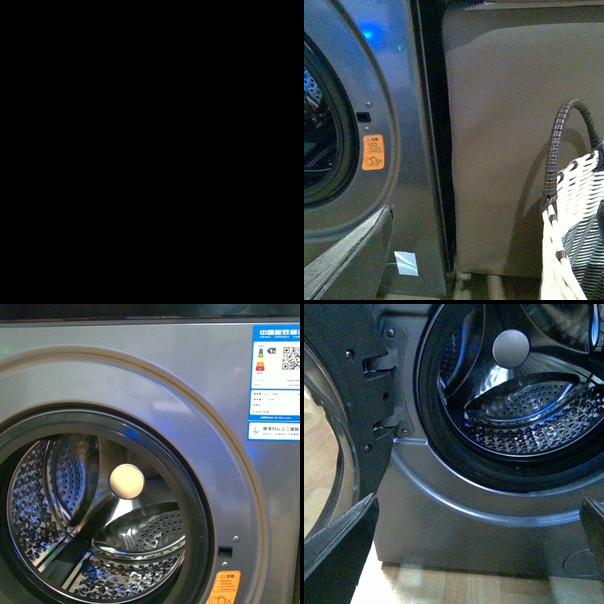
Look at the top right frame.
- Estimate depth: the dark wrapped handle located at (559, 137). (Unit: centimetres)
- 23.0cm from the camera.
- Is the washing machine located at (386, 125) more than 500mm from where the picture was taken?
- No.
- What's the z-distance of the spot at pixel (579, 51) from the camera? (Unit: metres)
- About 0.288m.
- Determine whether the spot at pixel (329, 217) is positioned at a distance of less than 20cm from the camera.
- No.
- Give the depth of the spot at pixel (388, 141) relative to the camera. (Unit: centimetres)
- Close to 37.3cm.
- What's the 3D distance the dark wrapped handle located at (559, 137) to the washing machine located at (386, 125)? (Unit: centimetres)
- Straight line: 23.6cm.
